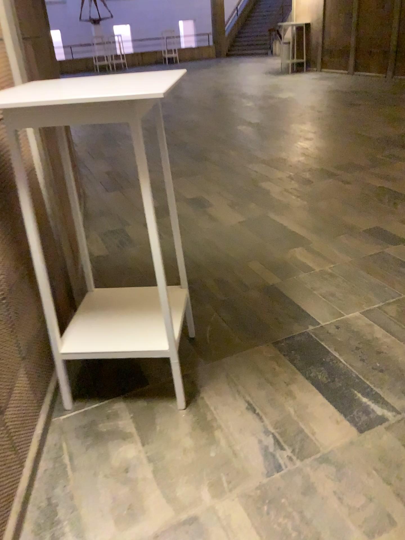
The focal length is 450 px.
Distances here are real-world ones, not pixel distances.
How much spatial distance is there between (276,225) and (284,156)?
1.70 m

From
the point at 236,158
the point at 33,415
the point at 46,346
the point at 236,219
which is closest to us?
the point at 33,415

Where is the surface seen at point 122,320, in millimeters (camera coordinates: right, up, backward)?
(-320, -228, -1805)

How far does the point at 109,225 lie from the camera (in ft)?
11.1

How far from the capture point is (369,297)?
92.0 inches

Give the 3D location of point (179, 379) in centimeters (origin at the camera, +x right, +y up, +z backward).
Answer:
(-9, -45, -174)

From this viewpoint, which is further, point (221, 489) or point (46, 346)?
point (46, 346)

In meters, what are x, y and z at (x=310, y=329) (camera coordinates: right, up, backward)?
(0.52, -0.31, -2.14)

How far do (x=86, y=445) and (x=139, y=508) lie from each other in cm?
33

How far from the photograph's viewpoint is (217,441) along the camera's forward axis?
63.1 inches

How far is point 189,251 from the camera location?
2.95 metres

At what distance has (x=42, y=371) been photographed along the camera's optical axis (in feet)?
5.93

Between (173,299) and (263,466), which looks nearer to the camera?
(263,466)

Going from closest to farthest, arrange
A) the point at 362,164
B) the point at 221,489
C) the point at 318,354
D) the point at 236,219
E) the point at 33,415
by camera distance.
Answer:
the point at 221,489, the point at 33,415, the point at 318,354, the point at 236,219, the point at 362,164

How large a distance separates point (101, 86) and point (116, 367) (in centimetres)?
119

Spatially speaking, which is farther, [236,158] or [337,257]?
[236,158]

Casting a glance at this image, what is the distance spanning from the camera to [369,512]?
1.34m

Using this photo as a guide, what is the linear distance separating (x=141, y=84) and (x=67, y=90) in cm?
22

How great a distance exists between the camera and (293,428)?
1.63 m

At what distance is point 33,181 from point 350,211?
230 centimetres

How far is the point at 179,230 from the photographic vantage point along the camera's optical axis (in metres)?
3.26

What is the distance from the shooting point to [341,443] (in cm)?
156

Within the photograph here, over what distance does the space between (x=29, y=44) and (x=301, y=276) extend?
6.40 ft
